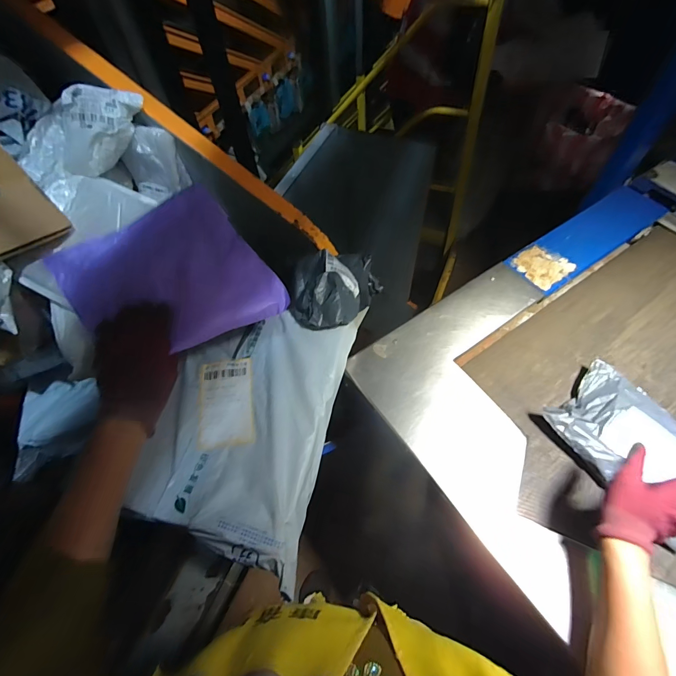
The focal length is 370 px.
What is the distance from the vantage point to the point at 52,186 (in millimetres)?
559

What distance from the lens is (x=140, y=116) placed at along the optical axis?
594 millimetres

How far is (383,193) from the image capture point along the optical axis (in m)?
1.49

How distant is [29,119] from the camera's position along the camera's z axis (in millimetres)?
556

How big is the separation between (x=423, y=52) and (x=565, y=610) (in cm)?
162.9

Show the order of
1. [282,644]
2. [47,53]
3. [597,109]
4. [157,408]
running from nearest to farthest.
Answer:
1. [282,644]
2. [157,408]
3. [47,53]
4. [597,109]

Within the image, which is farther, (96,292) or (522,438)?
(522,438)

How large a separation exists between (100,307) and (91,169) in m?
0.25

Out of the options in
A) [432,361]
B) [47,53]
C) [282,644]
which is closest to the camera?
[282,644]

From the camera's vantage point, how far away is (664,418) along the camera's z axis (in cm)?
53.4

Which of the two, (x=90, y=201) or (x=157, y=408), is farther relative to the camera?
(x=90, y=201)

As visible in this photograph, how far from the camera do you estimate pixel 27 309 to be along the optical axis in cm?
55.2

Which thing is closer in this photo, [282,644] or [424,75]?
[282,644]

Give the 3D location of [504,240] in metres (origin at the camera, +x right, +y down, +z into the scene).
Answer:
(0.843, -0.495, 1.866)

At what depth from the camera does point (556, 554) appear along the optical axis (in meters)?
0.49

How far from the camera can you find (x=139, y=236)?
532mm

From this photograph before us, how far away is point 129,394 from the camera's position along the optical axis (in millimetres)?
433

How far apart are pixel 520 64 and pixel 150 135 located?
1470 mm

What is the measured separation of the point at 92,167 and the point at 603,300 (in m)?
0.92

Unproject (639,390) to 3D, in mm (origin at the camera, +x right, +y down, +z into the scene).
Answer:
(473, 82, 579)

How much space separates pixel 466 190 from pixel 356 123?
1.10m

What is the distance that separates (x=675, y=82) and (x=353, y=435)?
0.89m

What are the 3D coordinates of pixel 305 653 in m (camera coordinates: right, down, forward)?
(-0.026, 0.249, 0.292)
